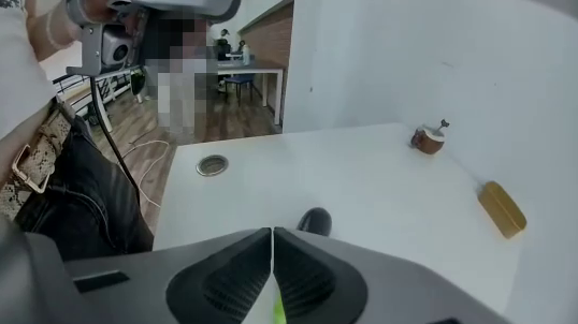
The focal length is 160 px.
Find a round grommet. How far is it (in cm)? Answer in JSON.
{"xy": [211, 164], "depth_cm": 33.6}
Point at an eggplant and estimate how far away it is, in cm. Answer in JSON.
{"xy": [314, 222], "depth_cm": 20.1}
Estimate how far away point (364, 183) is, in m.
0.311
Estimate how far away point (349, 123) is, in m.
0.940
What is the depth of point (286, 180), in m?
0.313
